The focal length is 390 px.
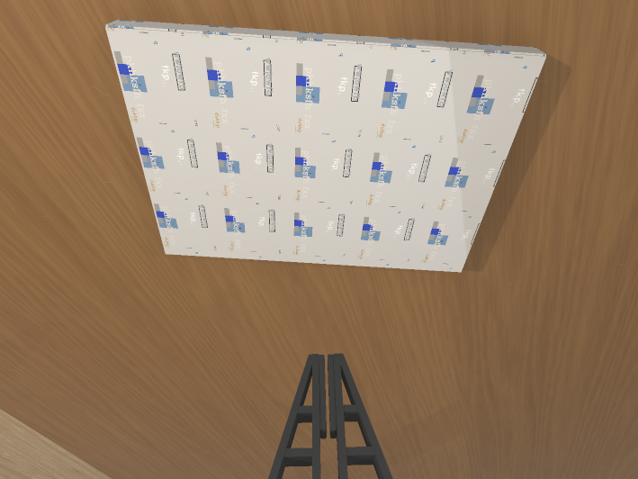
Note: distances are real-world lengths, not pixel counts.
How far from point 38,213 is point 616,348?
22.23 inches

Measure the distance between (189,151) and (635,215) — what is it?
13.24 inches

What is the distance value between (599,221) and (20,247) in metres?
0.48

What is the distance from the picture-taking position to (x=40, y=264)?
352 millimetres

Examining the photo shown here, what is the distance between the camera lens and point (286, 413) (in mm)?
513

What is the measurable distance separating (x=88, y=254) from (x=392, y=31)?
1.003 ft

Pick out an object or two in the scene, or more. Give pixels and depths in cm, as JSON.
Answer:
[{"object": "book", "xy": [319, 140], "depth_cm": 25.0}]

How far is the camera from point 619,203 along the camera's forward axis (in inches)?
11.45

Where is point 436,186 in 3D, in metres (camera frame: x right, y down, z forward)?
(0.082, -0.037, 0.268)

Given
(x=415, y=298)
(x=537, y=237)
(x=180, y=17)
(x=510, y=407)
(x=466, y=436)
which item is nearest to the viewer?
(x=180, y=17)

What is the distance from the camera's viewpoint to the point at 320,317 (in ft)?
1.27

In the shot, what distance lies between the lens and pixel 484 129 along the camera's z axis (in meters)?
0.24

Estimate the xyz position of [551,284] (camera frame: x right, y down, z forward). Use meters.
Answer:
(0.209, 0.041, 0.347)

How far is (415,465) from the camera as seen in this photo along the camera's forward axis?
0.60m

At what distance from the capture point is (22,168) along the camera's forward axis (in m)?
0.29

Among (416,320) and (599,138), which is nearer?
(599,138)

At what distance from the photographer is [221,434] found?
558 mm

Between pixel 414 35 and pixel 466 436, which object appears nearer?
pixel 414 35
